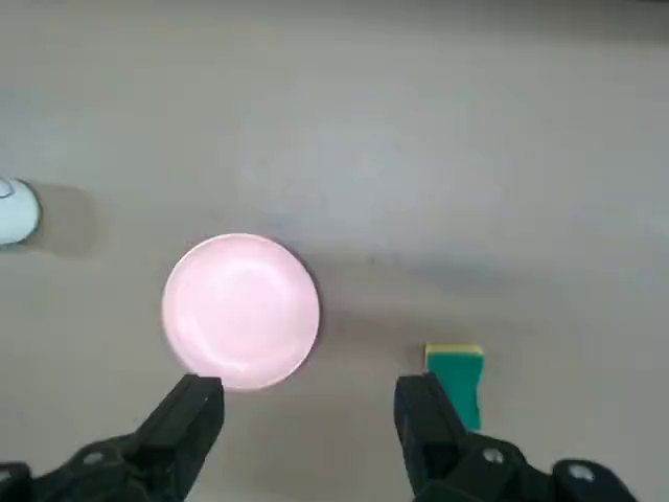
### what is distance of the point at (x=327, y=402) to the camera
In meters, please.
approx. 0.528 m

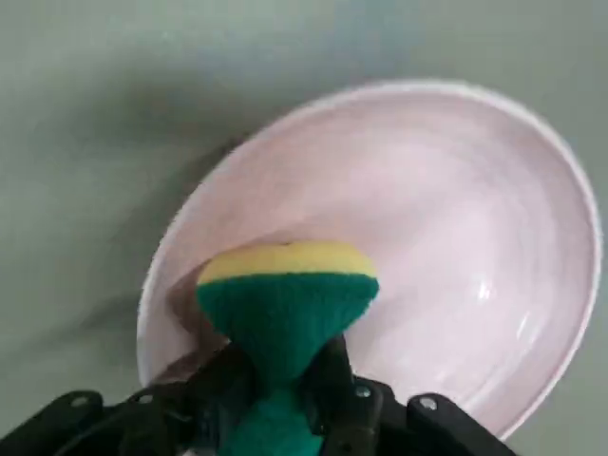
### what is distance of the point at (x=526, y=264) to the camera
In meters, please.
approx. 0.174 m

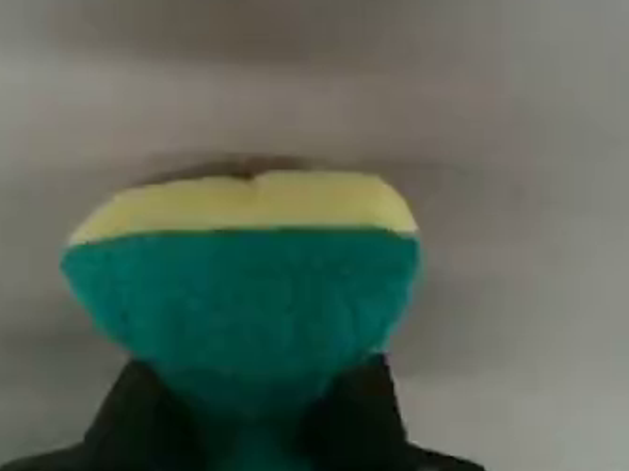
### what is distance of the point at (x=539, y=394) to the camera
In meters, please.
approx. 0.201 m

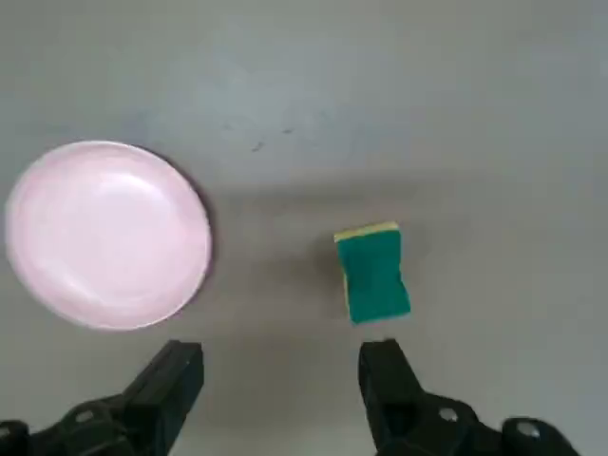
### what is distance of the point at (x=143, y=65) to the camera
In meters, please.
approx. 0.362 m

